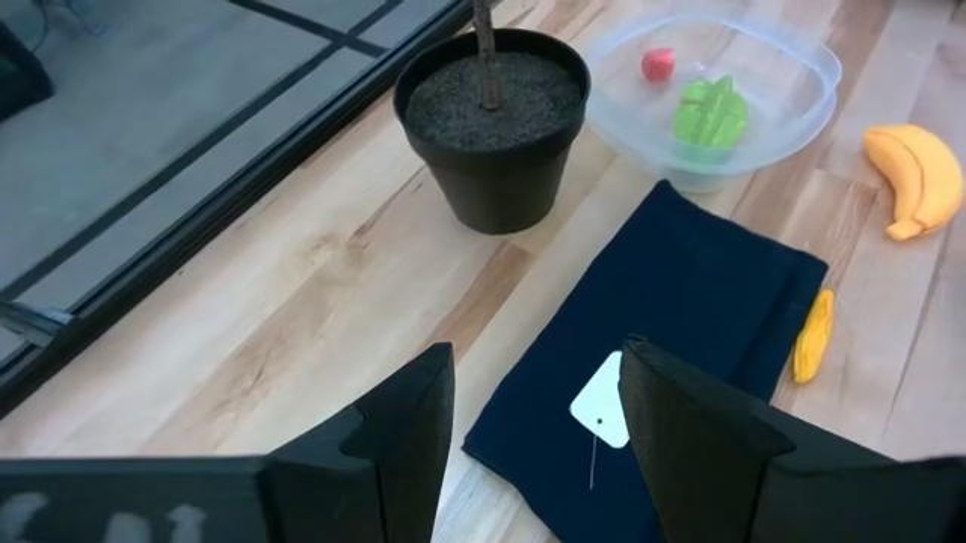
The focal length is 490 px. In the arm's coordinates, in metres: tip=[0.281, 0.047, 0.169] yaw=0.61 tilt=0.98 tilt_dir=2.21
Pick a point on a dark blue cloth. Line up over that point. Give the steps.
Dark blue cloth: pixel (692, 284)
Going straight down, the gripper lands at: (524, 515)
Error right in the image ≈ 0.111 m
Error up in the image ≈ 0.130 m
Image right, in the arm's axes = (cos(yaw), sin(yaw)) = (cos(0.61), sin(0.61)) = (0.820, 0.573)
Image up, in the arm's axes = (-sin(yaw), cos(yaw)) = (-0.573, 0.820)
Move = error right · image right + error up · image up = 0.111 · (0.820, 0.573) + 0.130 · (-0.573, 0.820) = (0.017, 0.170) m
Goal = tip + move = (0.281, 0.047) + (0.017, 0.170) = (0.298, 0.217) m
Distance to move = √(0.017² + 0.170²) = 0.171 m
Lined up already (within 0.02 m)? 0.171 ≥ 0.02, so no
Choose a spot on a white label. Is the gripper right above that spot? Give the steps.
White label: pixel (595, 408)
Going straight down, the gripper lands at: (524, 515)
Error right in the image ≈ 0.042 m
Error up in the image ≈ 0.053 m
Image right, in the arm's axes = (cos(yaw), sin(yaw)) = (cos(0.61), sin(0.61)) = (0.820, 0.573)
Image up, in the arm's axes = (-sin(yaw), cos(yaw)) = (-0.573, 0.820)
Move = error right · image right + error up · image up = 0.042 · (0.820, 0.573) + 0.053 · (-0.573, 0.820) = (0.004, 0.068) m
Goal = tip + move = (0.281, 0.047) + (0.004, 0.068) = (0.285, 0.115) m
Distance to move = √(0.004² + 0.068²) = 0.068 m
Lined up (within 0.02 m)? 0.068 ≥ 0.02, so no
